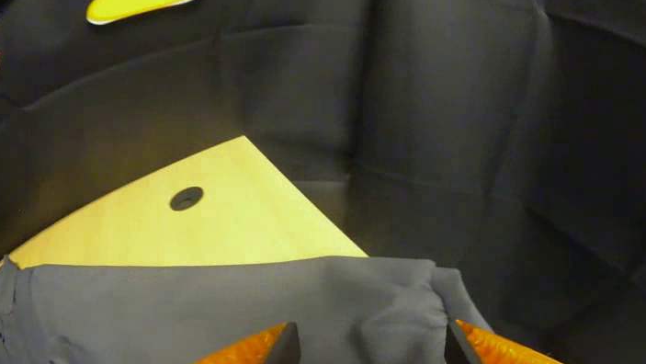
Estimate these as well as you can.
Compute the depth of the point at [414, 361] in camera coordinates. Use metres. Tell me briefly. 0.163 meters or so.
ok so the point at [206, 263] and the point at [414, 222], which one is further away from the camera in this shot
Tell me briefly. I think the point at [414, 222].
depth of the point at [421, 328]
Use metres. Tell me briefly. Estimated at 0.183 meters.
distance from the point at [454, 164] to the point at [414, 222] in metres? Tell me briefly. About 0.168 meters.
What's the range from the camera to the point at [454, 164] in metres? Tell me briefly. 0.496 meters, roughly.
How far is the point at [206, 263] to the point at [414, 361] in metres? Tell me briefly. The distance is about 0.247 meters.
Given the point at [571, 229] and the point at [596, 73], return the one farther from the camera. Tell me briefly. That's the point at [571, 229].
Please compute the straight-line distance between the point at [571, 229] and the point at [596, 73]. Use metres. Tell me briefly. Close to 0.327 meters.
